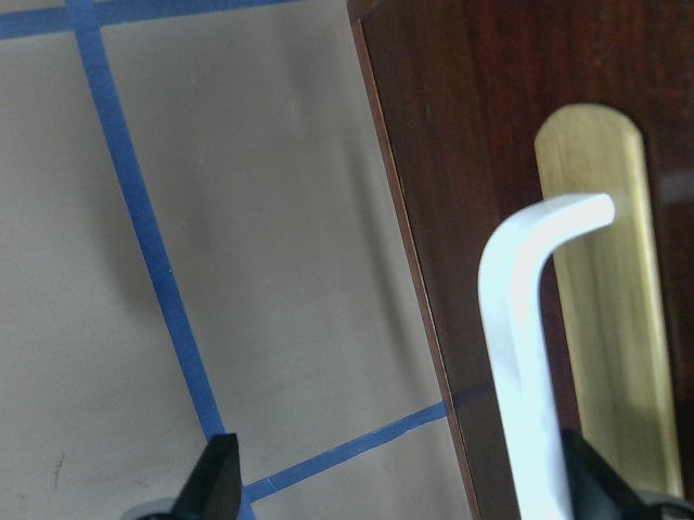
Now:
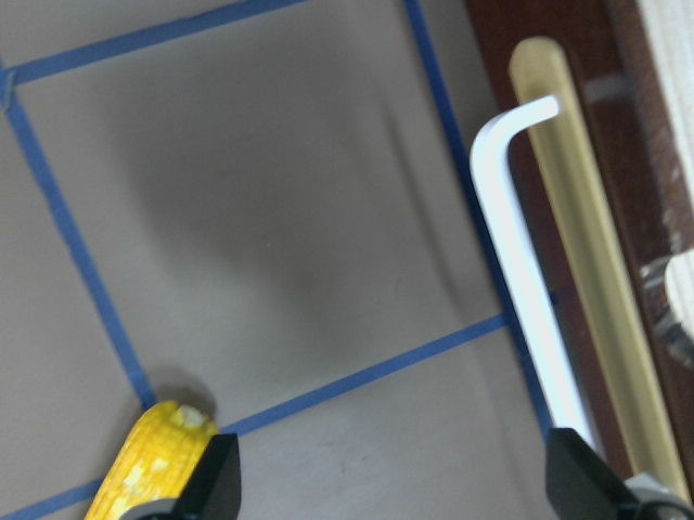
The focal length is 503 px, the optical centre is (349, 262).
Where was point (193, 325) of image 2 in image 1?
out of view
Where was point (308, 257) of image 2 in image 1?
out of view
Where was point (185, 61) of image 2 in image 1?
out of view
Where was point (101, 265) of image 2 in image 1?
out of view
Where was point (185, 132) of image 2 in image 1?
out of view
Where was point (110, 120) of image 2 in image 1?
out of view
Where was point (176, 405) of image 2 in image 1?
out of view
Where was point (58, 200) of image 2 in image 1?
out of view
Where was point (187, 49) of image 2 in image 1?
out of view
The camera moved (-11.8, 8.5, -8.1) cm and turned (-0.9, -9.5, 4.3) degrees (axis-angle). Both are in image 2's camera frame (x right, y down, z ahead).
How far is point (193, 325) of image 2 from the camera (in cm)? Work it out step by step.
Match in image 1: out of view, so can't triangulate
Estimated depth ≈ 30.8 cm
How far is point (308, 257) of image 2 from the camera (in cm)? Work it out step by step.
Match in image 1: out of view, so can't triangulate
Estimated depth ≈ 31.8 cm
